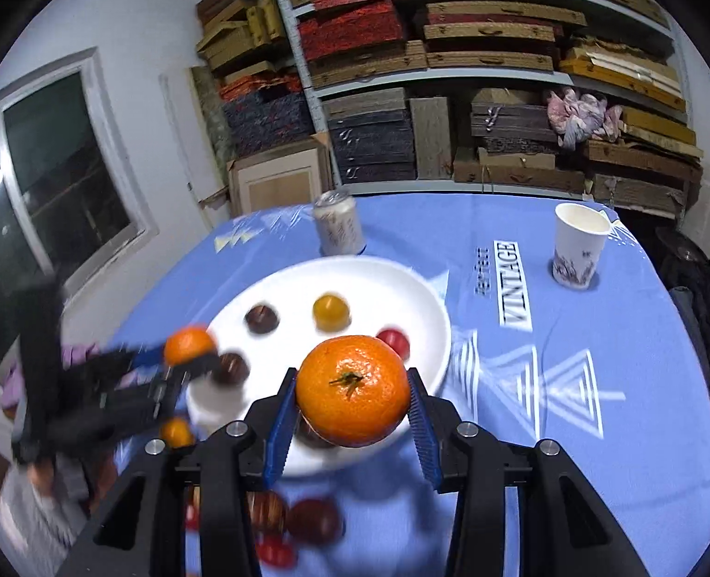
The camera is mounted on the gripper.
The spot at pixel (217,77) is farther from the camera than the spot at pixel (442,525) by 111.3cm.
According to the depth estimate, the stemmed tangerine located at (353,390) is 9.3cm from the camera.
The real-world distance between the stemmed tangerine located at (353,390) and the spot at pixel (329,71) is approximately 138.6cm.
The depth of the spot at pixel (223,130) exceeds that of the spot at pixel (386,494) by 125.7cm.
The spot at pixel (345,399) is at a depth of 9.2cm.
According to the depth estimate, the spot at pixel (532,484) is 5.4cm from the camera.
